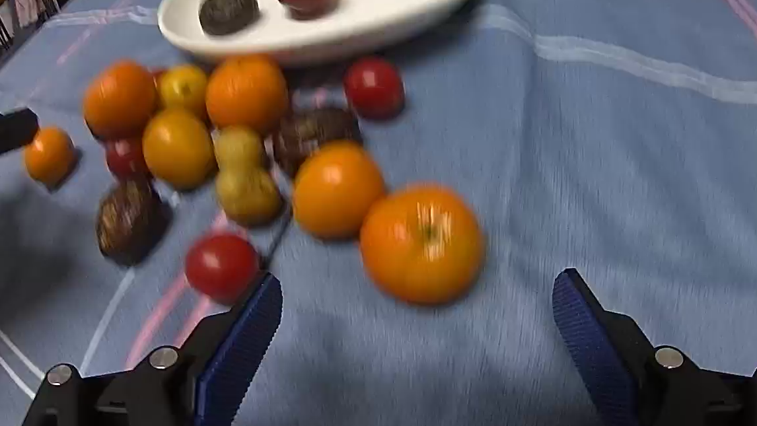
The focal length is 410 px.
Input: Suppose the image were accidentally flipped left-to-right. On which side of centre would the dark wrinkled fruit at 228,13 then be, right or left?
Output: right
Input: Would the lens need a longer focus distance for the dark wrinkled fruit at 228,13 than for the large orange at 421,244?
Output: yes
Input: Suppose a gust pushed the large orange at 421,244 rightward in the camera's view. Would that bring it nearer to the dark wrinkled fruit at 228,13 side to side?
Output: no
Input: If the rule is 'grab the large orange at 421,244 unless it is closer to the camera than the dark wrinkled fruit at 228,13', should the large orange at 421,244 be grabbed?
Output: no
